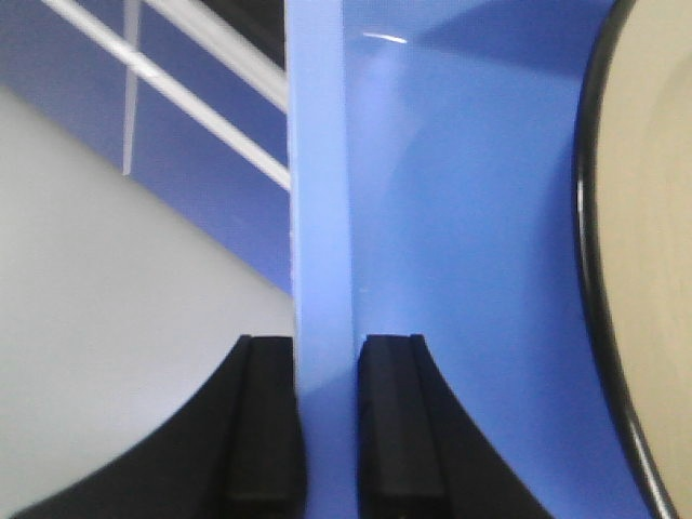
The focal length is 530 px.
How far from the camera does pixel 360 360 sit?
0.324 feet

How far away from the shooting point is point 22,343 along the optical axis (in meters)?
1.02

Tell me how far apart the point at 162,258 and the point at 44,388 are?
30.3 centimetres

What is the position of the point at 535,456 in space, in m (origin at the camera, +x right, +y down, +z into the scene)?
(0.062, 0.069, 0.168)

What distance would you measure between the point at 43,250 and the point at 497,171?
3.353ft

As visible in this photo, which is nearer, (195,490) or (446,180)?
(195,490)

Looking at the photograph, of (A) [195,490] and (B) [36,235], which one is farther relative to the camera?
(B) [36,235]

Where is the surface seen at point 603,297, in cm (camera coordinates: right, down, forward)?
(5.2, 1.2, 10.4)

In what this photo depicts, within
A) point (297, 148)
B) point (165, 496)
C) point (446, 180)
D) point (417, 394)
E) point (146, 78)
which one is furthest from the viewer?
point (146, 78)

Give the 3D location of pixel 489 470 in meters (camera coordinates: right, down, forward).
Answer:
(0.020, 0.030, 0.069)

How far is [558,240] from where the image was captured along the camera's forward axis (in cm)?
19.0

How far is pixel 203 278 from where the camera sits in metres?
1.09

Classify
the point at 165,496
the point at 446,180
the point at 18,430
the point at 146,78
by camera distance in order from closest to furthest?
the point at 165,496 < the point at 446,180 < the point at 146,78 < the point at 18,430

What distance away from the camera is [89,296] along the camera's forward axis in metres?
1.05

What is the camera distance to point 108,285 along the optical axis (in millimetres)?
1028

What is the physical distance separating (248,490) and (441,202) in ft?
0.47

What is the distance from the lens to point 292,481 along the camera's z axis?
73 mm

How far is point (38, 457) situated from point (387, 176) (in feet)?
3.27

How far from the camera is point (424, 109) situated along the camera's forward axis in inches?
8.17

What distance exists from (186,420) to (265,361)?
0.02 meters

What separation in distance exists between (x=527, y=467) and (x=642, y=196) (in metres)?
0.09

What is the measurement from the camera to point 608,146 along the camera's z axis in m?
0.12

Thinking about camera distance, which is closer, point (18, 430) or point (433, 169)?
point (433, 169)
